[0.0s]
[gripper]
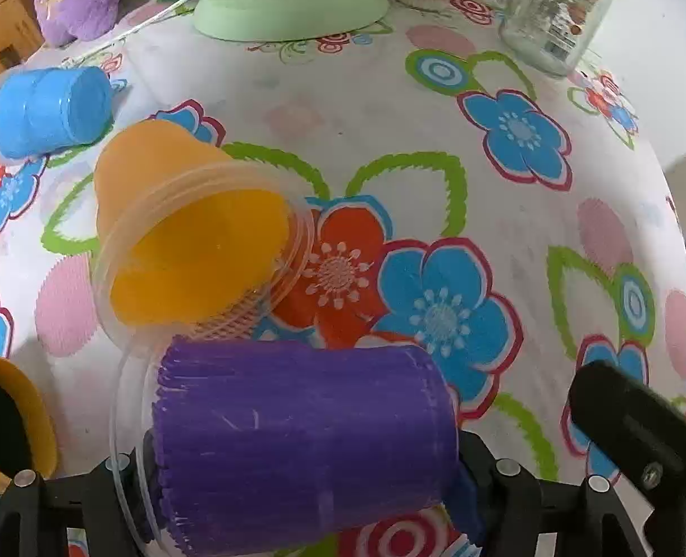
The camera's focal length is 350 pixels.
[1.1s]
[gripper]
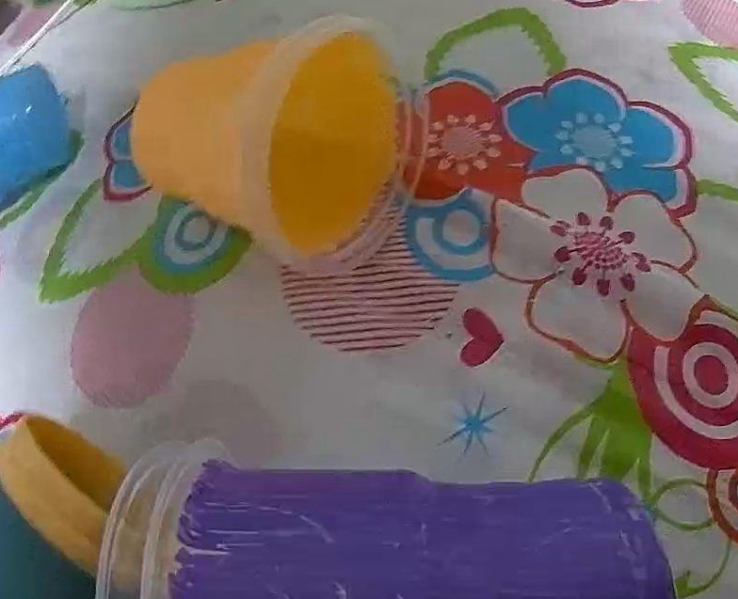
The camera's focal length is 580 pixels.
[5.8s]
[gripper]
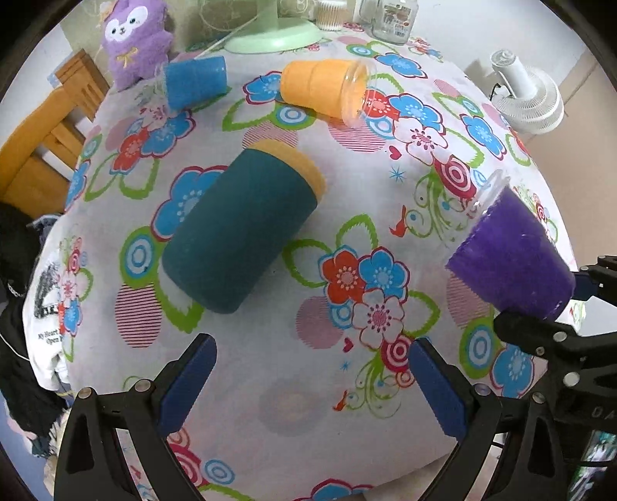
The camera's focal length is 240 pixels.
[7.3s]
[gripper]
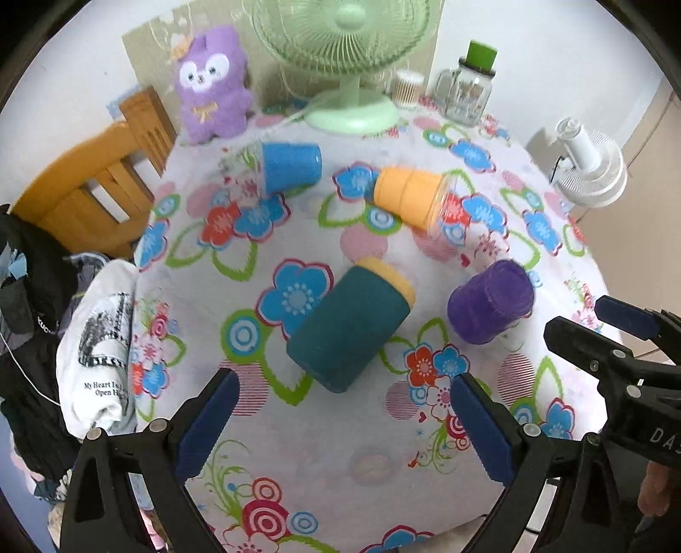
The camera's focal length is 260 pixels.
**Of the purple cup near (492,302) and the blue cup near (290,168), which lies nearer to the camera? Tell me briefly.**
The purple cup, I think.

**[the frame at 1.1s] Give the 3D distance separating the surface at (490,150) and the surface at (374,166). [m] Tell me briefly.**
0.043 m or so.

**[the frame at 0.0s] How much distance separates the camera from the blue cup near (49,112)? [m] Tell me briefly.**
That's 0.132 m.

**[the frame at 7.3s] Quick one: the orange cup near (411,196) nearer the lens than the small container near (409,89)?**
yes

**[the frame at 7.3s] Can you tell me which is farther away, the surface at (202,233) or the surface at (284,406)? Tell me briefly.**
The surface at (202,233), it's more distant.

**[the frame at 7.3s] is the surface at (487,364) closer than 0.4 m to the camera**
yes

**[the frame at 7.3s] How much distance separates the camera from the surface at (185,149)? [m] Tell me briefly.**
Around 0.366 m.

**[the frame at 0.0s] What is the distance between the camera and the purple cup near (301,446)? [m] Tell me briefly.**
I'd say 0.064 m.

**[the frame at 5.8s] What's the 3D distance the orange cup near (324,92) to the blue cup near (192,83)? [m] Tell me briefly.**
Straight line: 0.149 m.

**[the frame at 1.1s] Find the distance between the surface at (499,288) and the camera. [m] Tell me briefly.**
0.176 m from the camera.

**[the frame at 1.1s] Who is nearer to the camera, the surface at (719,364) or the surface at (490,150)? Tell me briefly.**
The surface at (719,364) is nearer the lens.

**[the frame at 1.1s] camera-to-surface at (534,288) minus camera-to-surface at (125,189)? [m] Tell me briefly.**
Depth difference is -0.056 m.

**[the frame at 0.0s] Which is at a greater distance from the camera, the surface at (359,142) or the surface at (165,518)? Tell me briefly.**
The more distant is the surface at (359,142).

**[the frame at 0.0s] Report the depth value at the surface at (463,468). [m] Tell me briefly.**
0.078 m or so.

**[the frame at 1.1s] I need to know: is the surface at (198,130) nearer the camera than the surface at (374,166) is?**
yes

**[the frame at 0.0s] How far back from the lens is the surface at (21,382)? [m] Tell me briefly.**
I'd say 0.106 m.

